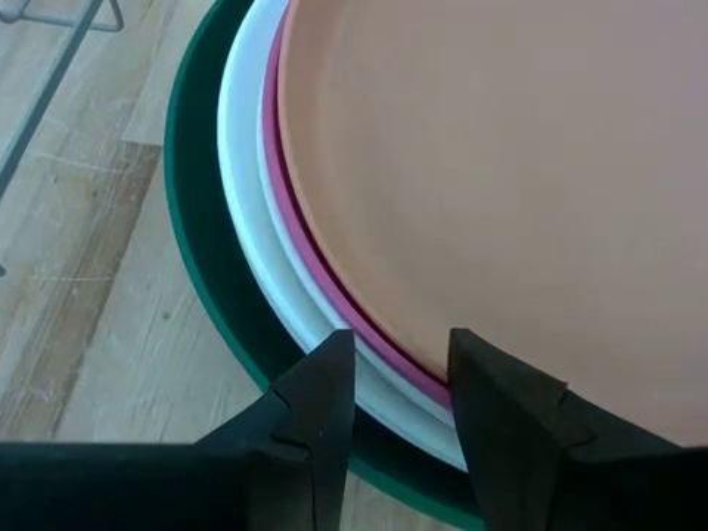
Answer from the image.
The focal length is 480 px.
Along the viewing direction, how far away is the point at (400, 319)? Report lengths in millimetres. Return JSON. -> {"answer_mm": 124}
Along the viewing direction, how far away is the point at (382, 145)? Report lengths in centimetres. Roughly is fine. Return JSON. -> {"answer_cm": 15}
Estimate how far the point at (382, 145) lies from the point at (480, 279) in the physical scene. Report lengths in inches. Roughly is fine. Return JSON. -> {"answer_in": 2}
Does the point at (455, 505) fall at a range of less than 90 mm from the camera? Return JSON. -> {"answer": false}
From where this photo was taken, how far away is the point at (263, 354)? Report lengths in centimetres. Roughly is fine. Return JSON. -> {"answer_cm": 13}
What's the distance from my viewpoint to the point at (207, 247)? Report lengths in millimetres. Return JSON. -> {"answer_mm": 143}
